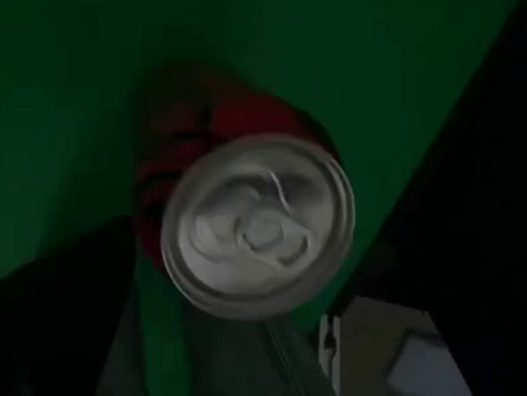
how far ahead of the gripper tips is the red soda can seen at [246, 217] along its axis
0.5 cm
